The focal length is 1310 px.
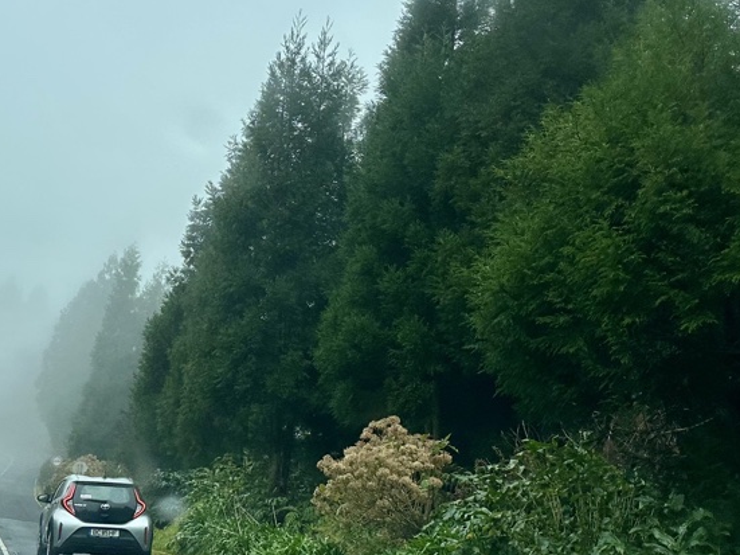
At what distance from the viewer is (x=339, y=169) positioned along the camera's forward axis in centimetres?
3557

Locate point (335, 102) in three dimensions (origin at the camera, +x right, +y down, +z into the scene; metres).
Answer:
(-0.97, -4.82, 35.87)

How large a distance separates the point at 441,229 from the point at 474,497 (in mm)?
10093

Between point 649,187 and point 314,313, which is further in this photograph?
point 314,313

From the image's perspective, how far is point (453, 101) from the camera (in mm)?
26338

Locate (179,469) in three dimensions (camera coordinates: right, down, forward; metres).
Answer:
(-6.62, 6.64, 45.16)

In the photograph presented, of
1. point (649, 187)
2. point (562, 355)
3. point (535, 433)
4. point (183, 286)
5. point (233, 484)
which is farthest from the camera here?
point (183, 286)

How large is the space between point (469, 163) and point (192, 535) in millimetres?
11503

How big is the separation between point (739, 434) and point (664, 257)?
257 cm

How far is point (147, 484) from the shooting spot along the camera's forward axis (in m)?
49.1

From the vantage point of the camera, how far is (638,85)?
16.5 m

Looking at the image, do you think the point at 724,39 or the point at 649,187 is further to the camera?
the point at 724,39

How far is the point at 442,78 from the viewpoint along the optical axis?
89.0 feet

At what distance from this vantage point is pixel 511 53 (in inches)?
963

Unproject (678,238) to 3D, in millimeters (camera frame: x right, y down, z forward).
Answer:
(3339, -439, 14670)

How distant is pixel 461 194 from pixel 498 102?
2.00 metres

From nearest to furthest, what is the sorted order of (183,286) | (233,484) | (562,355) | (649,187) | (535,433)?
(649,187) → (562,355) → (535,433) → (233,484) → (183,286)

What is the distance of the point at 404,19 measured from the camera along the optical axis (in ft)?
105

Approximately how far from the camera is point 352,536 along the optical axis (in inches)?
812

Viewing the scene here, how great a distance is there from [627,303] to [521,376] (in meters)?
3.55

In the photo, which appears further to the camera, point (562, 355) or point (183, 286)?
point (183, 286)

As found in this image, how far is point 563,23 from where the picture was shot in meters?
24.2

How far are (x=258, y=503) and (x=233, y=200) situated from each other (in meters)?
8.31
